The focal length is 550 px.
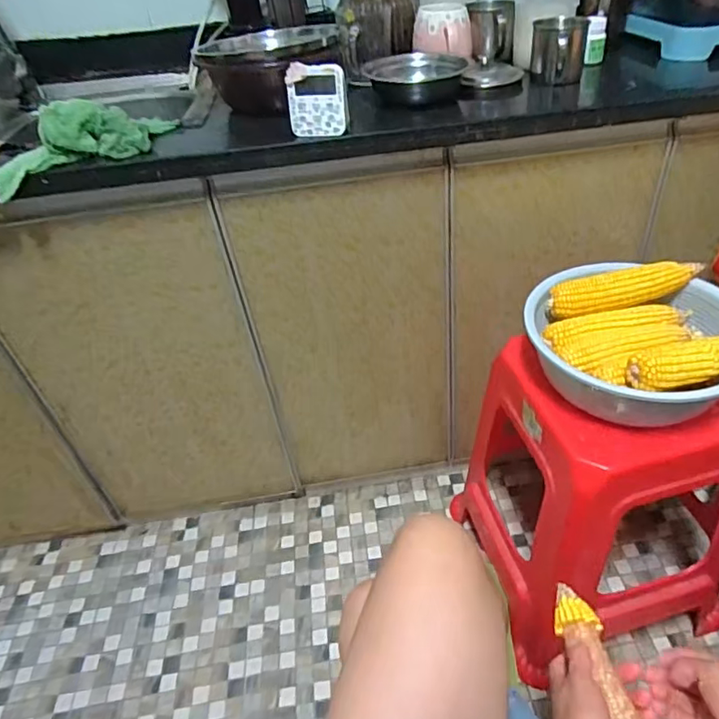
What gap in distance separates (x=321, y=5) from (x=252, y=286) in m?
0.60

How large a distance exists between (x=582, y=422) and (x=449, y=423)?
43.3 centimetres

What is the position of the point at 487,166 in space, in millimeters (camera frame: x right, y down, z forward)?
(191, -286, 800)

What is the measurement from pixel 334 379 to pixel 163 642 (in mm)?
577

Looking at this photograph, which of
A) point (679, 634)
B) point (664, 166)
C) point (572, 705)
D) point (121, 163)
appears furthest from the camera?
point (679, 634)

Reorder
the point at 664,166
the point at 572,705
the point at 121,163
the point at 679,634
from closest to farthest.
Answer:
the point at 572,705
the point at 121,163
the point at 664,166
the point at 679,634

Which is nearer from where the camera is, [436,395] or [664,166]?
[664,166]

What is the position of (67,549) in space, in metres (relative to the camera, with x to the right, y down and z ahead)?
(-0.623, 0.406, 1.226)

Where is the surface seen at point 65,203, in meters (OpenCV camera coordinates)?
(-0.382, -0.204, 0.740)

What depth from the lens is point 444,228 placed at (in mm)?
847

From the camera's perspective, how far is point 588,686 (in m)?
0.44

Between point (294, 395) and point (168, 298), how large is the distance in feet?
0.96

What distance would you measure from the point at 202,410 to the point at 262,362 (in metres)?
0.18

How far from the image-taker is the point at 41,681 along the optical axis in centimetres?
102.4

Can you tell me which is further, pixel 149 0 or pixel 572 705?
pixel 149 0

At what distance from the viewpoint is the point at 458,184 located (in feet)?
2.65

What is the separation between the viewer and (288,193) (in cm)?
78.9

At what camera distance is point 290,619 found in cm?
105.2

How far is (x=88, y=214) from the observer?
29.91 inches

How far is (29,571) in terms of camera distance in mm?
1207

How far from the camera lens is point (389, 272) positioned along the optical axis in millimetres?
890

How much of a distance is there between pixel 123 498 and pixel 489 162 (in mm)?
974
